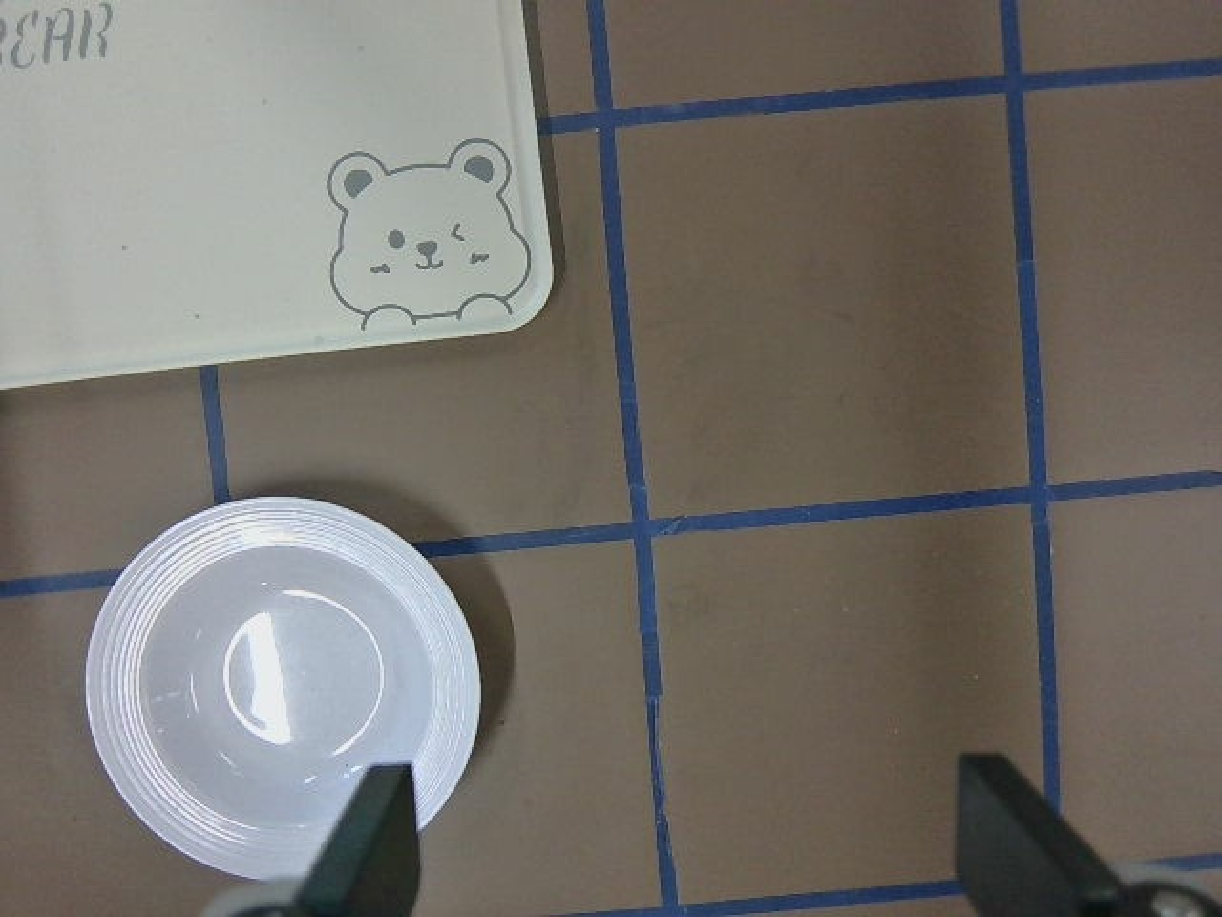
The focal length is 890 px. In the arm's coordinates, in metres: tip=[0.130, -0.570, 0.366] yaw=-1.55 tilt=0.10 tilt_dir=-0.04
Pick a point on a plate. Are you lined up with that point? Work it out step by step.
Plate: at (281, 650)
Spot straight below the gripper: (634, 550)
Gap right in the picture ≈ -0.211 m
Gap up in the picture ≈ -0.054 m
Picture right, in the arm's axes = (cos(yaw), sin(yaw)) = (cos(-1.55), sin(-1.55)) = (0.021, -1.000)
Picture up, in the arm's axes = (-sin(yaw), cos(yaw)) = (1.000, 0.021)
Move = gap right × picture right + gap up × picture up = -0.211 × (0.021, -1.000) + (-0.054) × (1.000, 0.021) = (-0.058, 0.210) m
Goal = tip + move = (0.130, -0.570) + (-0.058, 0.210) = (0.072, -0.360) m
Length of the move = √((-0.058)² + 0.210²) = 0.218 m
Lined up (within 0.02 m)? 0.218 ≥ 0.02, so no
